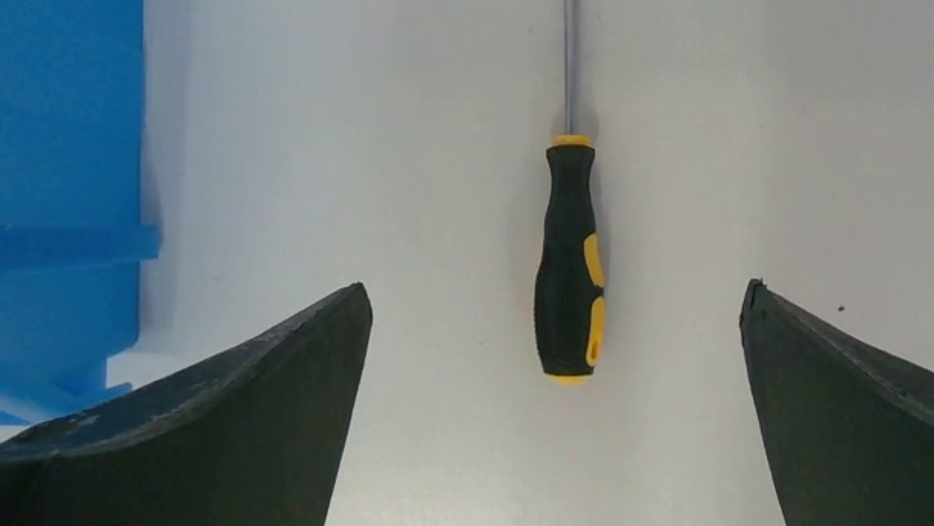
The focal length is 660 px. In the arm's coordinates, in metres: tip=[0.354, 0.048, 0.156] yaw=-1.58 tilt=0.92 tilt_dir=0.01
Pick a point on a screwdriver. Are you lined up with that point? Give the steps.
Screwdriver: pixel (571, 276)
Where the gripper would land, going straight down: (564, 272)
Offset right in the picture ~ 0.002 m
Offset up in the picture ~ -0.002 m
Picture right, in the arm's axes = (cos(yaw), sin(yaw)) = (cos(-1.58), sin(-1.58)) = (-0.009, -1.000)
Picture up, in the arm's axes = (-sin(yaw), cos(yaw)) = (1.000, -0.009)
Move = offset right * picture right + offset up * picture up = 0.002 * (-0.009, -1.000) + (-0.002) * (1.000, -0.009) = (-0.002, -0.002) m
New position = tip + move = (0.354, 0.048) + (-0.002, -0.002) = (0.352, 0.046) m
Length of the move = sqrt((-0.002)**2 + (-0.002)**2) = 0.003 m
Lined up (within 0.02 m)? 0.003 < 0.02, so yes
